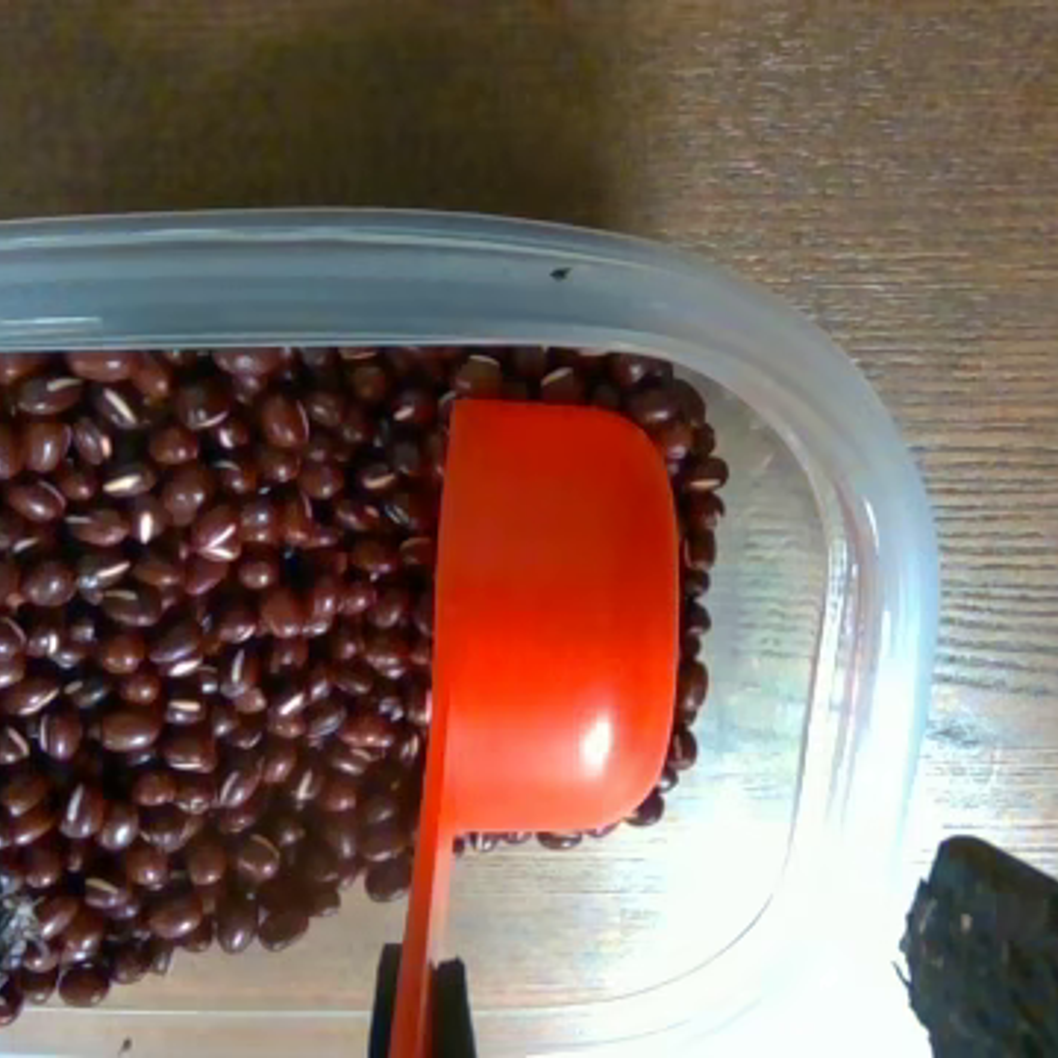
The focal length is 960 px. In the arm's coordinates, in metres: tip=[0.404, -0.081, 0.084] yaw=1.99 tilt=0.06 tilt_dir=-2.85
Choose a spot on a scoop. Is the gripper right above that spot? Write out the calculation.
Scoop: pixel (559, 548)
Spot straight below the gripper: (469, 766)
Error right in the image ≈ 0.011 m
Error up in the image ≈ 0.025 m
Image right, in the arm's axes = (cos(yaw), sin(yaw)) = (cos(1.99), sin(1.99)) = (-0.407, 0.913)
Image up, in the arm's axes = (-sin(yaw), cos(yaw)) = (-0.913, -0.407)
Move = error right × image right + error up × image up = 0.011 × (-0.407, 0.913) + 0.025 × (-0.913, -0.407) = (-0.027, 0.000) m
Target = tip + move = (0.404, -0.081) + (-0.027, 0.000) = (0.377, -0.081) m
Length of the move = √((-0.027)² + 0.000²) = 0.027 m
Lined up (within 0.02 m)? 0.027 ≥ 0.02, so no
